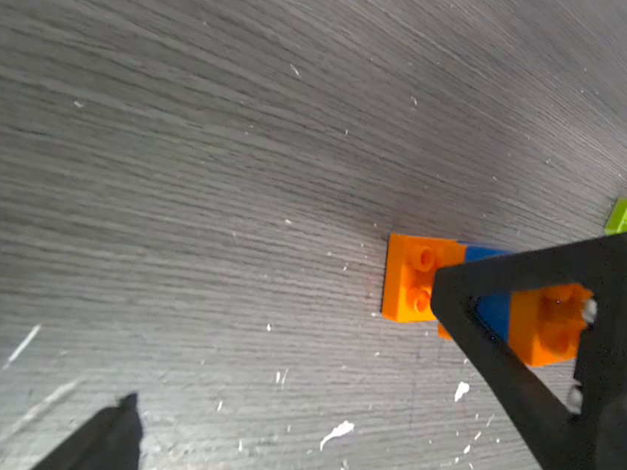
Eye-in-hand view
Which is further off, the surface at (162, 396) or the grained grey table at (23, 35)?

Seen from the camera, of the surface at (162, 396) and the grained grey table at (23, 35) the further one is the surface at (162, 396).

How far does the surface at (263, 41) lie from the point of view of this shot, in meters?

The z-distance from the camera to the surface at (263, 41) is 0.165 meters.

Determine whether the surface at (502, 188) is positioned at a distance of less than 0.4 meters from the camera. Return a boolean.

true

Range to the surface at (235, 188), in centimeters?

The estimated depth of the surface at (235, 188) from the camera is 16.5 centimeters.

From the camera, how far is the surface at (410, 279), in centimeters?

From where the picture was taken, the surface at (410, 279) is about 20.4 centimeters away.

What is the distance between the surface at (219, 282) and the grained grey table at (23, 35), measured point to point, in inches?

The distance separating the surface at (219, 282) and the grained grey table at (23, 35) is roughly 3.3 inches.

